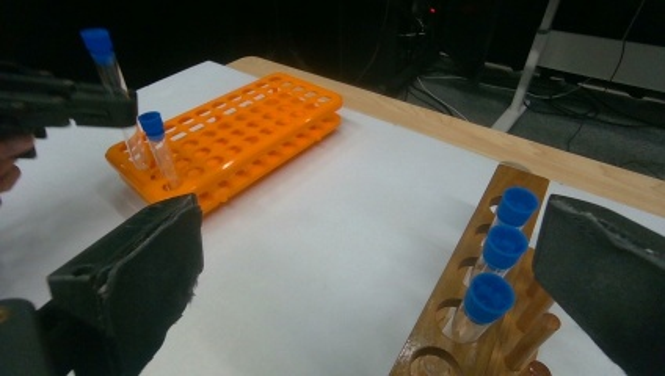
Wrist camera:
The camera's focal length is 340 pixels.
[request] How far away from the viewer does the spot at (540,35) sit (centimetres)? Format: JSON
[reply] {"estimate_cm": 137.5}
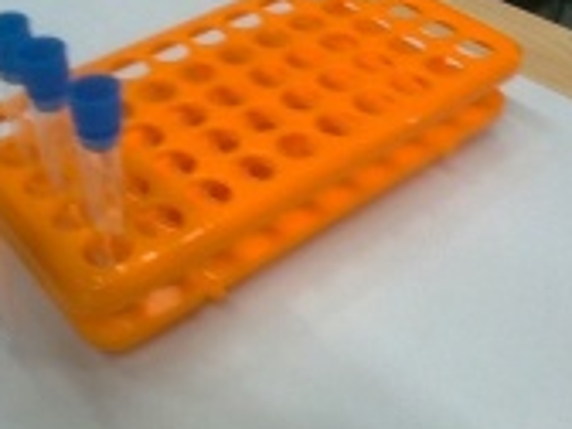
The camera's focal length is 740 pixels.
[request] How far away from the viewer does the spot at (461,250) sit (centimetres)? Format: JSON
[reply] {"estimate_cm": 33.0}
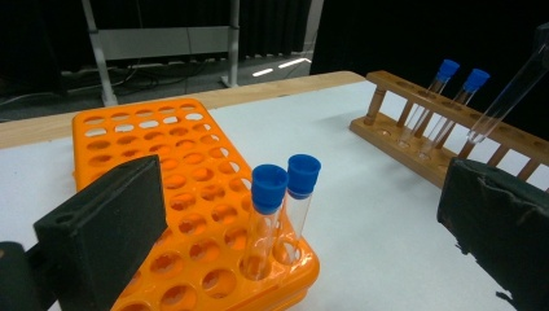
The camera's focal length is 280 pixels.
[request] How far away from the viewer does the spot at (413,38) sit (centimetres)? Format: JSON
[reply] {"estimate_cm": 106.2}
